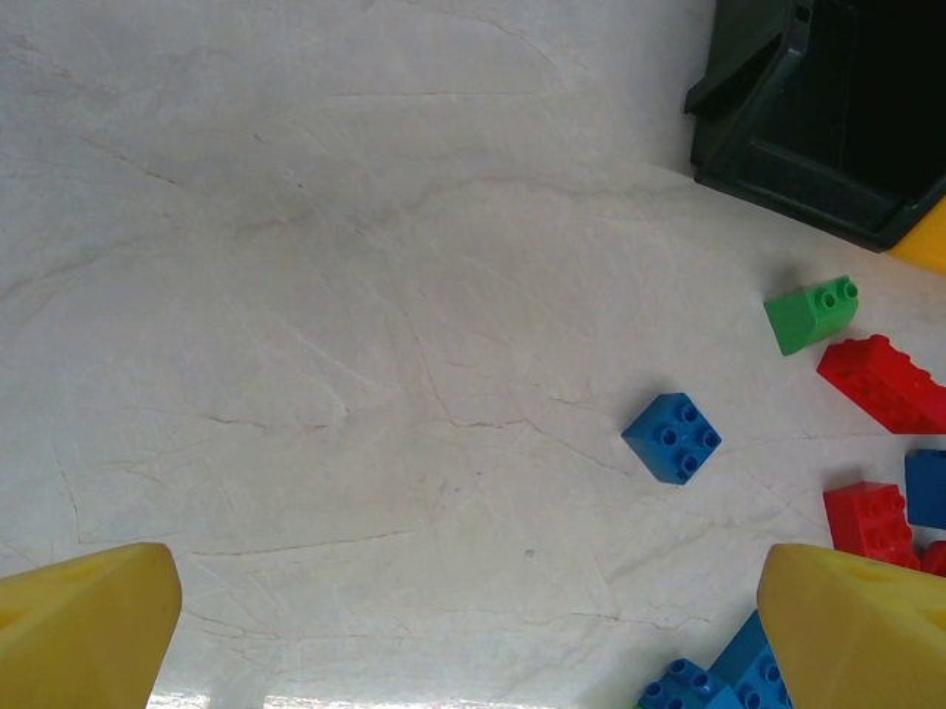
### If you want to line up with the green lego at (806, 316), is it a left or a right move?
right

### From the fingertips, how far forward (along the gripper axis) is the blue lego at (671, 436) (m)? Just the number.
0.158

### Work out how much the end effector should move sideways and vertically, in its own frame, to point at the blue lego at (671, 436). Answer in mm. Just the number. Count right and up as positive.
+96, -79

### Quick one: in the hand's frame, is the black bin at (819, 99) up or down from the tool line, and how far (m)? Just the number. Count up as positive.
+0.060

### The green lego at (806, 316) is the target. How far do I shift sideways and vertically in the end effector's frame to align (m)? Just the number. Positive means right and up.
+0.173, -0.038

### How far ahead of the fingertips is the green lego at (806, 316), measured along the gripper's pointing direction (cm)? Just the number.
20.3

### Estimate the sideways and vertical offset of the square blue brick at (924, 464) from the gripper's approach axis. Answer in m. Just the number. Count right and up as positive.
+0.259, -0.124

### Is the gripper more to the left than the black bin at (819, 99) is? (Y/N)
Y

